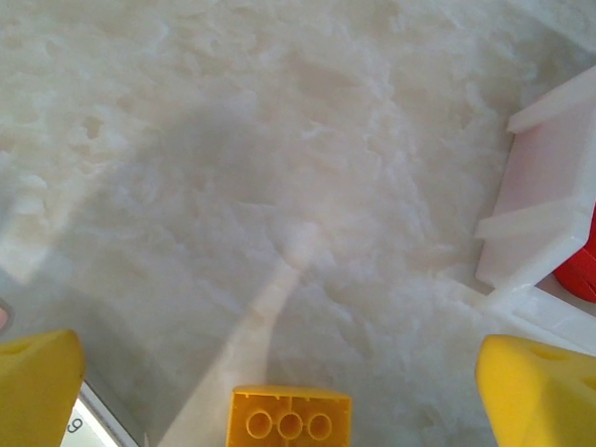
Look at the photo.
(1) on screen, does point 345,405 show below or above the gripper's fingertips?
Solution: Below.
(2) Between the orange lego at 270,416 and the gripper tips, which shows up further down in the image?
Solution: The orange lego at 270,416.
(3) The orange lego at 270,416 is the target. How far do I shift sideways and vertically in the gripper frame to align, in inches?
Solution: Left: 0.2 in, then down: 4.4 in.
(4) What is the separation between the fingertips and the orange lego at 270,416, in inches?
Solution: 5.1 in.
